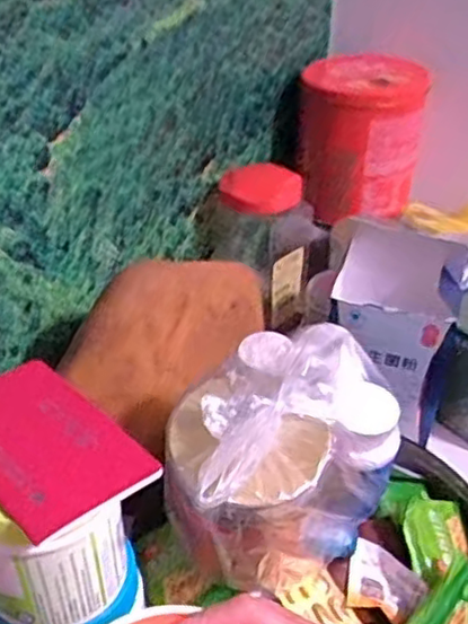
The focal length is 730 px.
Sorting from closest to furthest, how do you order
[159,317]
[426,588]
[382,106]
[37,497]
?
[37,497], [426,588], [159,317], [382,106]

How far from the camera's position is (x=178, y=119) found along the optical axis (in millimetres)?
783

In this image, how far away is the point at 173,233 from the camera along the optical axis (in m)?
0.843

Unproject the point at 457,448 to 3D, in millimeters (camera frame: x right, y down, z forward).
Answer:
(223, 141, 760)

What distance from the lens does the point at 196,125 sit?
814 millimetres

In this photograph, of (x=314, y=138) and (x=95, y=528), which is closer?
(x=95, y=528)

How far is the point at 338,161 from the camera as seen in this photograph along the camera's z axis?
931 mm

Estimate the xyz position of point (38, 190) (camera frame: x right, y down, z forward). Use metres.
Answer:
(-0.172, -0.104, 0.643)

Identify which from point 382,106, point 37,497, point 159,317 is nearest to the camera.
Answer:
point 37,497

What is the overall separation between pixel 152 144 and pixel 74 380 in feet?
0.927

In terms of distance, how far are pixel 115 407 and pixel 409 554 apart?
0.261 m

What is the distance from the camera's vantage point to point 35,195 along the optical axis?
643 mm

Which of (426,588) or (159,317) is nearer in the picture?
(426,588)

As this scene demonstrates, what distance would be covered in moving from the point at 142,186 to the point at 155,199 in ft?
0.102

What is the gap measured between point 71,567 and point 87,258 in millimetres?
394

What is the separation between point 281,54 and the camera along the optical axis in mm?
933

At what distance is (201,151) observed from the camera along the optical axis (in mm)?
841

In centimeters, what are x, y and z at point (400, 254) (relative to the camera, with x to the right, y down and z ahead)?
(14.8, -4.8, 70.1)

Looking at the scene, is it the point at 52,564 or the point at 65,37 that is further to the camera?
the point at 65,37

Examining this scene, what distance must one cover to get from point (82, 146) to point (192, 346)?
8.16 inches

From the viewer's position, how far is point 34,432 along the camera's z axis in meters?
0.399

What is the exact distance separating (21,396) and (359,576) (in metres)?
0.276

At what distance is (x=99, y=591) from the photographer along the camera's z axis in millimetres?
406
